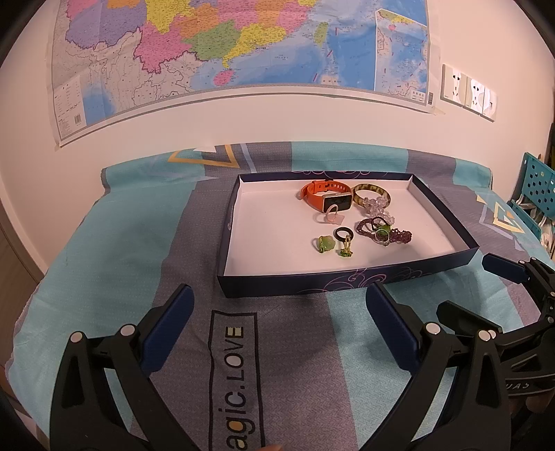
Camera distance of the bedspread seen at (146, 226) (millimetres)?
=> That's 264 mm.
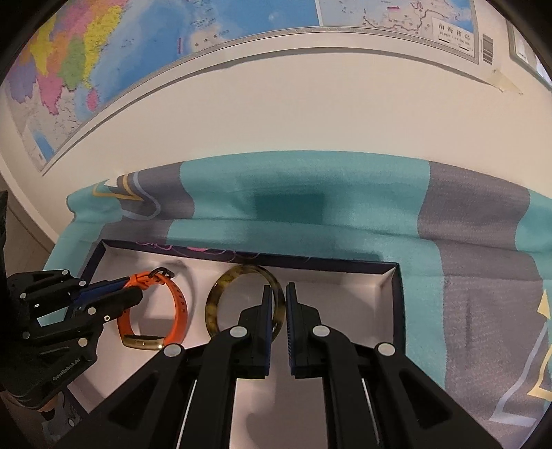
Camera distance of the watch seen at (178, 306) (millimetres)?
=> That's 135 mm.
